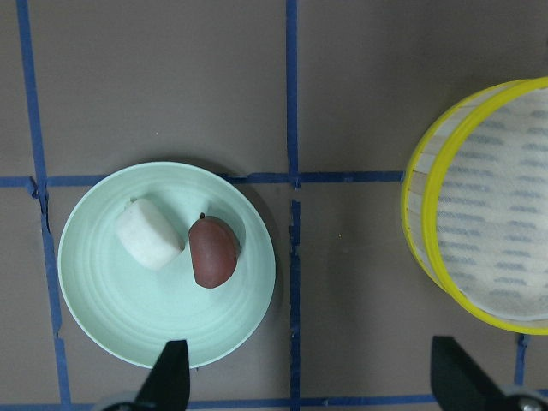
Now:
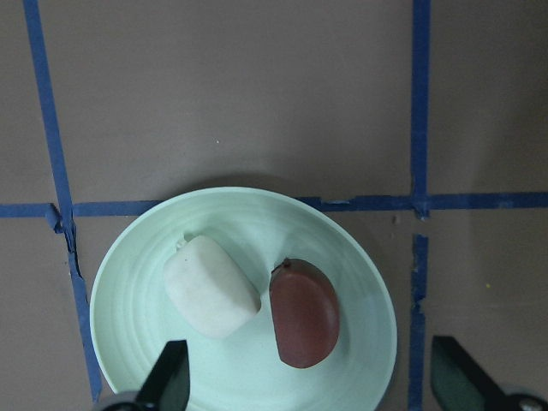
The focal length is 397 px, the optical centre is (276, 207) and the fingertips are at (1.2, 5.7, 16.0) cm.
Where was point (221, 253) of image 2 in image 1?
[156, 211]
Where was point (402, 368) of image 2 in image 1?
[285, 296]
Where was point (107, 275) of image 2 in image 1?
[72, 228]
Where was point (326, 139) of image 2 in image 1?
[231, 132]
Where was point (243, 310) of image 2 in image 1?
[170, 247]
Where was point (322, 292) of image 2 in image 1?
[225, 235]
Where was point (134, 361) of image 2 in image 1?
[89, 297]
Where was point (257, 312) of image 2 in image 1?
[181, 251]
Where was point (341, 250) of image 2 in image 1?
[240, 209]
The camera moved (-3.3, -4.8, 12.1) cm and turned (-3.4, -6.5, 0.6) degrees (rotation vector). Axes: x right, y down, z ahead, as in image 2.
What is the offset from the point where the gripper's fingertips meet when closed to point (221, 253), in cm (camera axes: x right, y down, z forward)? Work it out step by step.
In image 1: (156, 211)
Lens distortion: small
Without the rotation = (156, 211) rotated by (3.4, 6.5, -0.6) degrees = (204, 189)
Shift in y = 189 - 253 = -64 px
Pixels from centre = 189 - 207 = -18 px
Depth = (focal length * move down - pixels from centre * move ahead) / shift = (397 * (-4.8) - (-18) * 12.1) / (-64) = (-1905.6 - (-217.8)) / (-64) = -1687.8 / (-64) = 26.4 cm
Right of the camera = (x - centre x) * depth / focal length = (221 - 276) * 26.4 / 397 = -3.7 cm
Down from the camera = (y - centre y) * depth / focal length = (253 - 207) * 26.4 / 397 = 3.1 cm
From the fingertips = (right, down, depth) - fingertips = (-3.7, 3.1, 26.4) - (1.2, 5.7, 16.0) = (-4.9, -2.6, 10.4) cm
Between the fingers? no
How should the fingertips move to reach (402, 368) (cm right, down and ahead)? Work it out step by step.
In image 1: (285, 296)
Lens distortion: small
Without the rotation = (285, 296) rotated by (3.4, 6.5, -0.6) degrees = (331, 272)
Shift in y = 272 - 368 = -96 px
Pixels from centre = 272 - 207 = 65 px
Depth = (focal length * move down - pixels from centre * move ahead) / shift = (397 * (-4.8) - 65 * 12.1) / (-96) = (-1905.6 - 786.5) / (-96) = -2692.1 / (-96) = 28.0 cm
Right of the camera = (x - centre x) * depth / focal length = (402 - 276) * 28.0 / 397 = 8.9 cm
Down from the camera = (y - centre y) * depth / focal length = (368 - 207) * 28.0 / 397 = 11.4 cm
From the fingertips = (right, down, depth) - fingertips = (8.9, 11.4, 28.0) - (1.2, 5.7, 16.0) = (7.7, 5.7, 12.0) cm
Between the fingers? no
